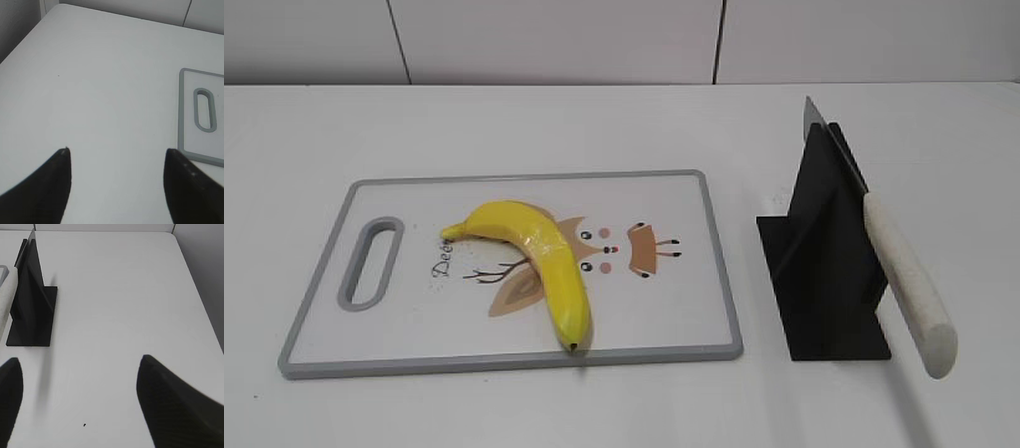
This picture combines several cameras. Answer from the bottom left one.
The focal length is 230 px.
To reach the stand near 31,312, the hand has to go left.
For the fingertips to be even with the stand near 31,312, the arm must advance 270 millimetres.
